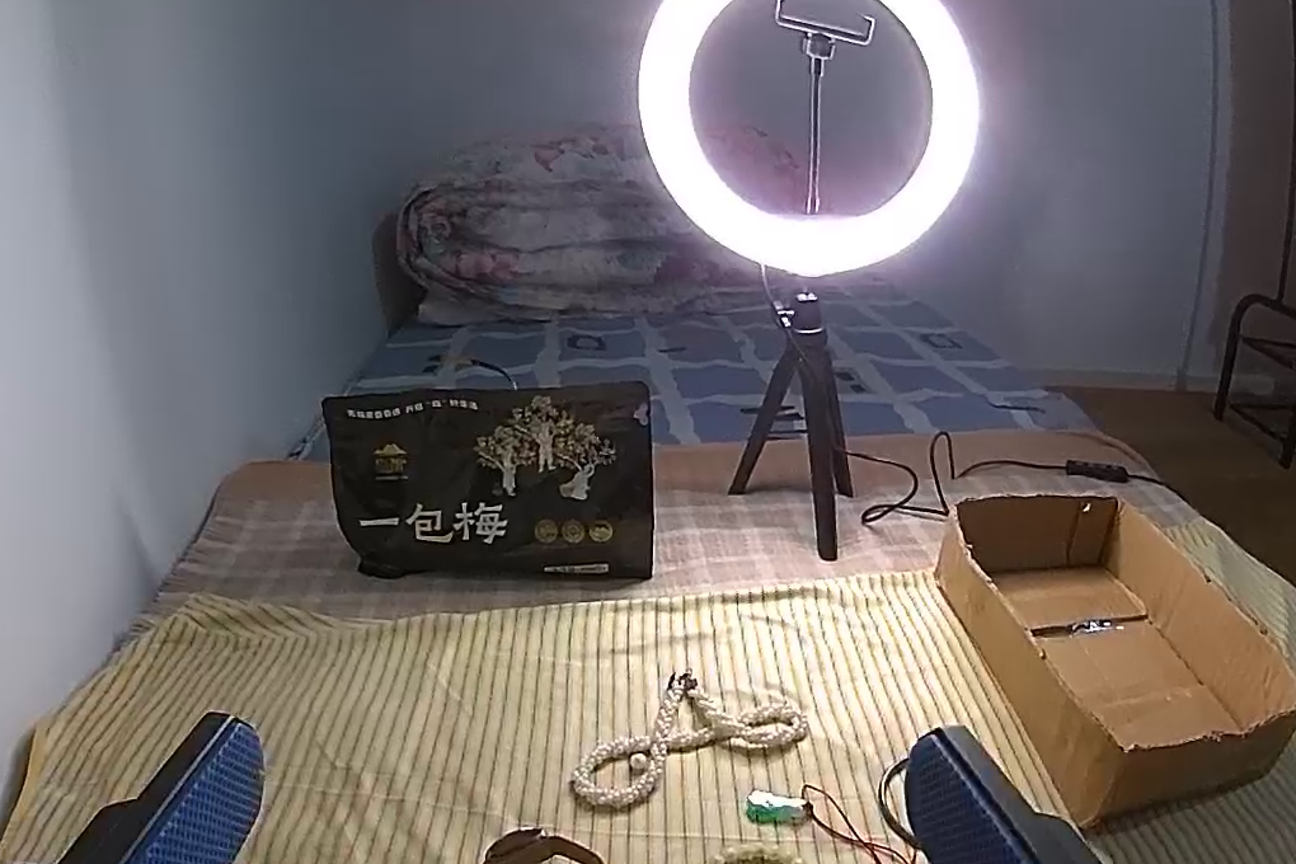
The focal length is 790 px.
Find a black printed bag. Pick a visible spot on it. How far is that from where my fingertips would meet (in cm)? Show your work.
Where the fingertips would meet: at (574, 707), depth ≈ 13.1 cm
Black printed bag: at (444, 478), depth ≈ 56.2 cm
Ahead = object depth − fingertip depth = 56.2 − 13.1 = 43.1 cm
Right of the fingertips ≈ -9.5 cm
Down from the fingertips ≈ -5.3 cm
Distance = √(ahead² + right² + down²) = √(43.1² + (-9.5)² + (-5.3)²) = 44.5 cm
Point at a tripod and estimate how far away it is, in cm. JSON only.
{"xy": [803, 357], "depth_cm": 58.4}
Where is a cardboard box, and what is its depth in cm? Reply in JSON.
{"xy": [1142, 685], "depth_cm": 40.3}
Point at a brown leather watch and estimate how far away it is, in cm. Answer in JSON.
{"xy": [527, 845], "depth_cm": 33.9}
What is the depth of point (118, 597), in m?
0.530
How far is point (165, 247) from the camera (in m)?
0.603
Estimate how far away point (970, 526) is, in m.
0.522
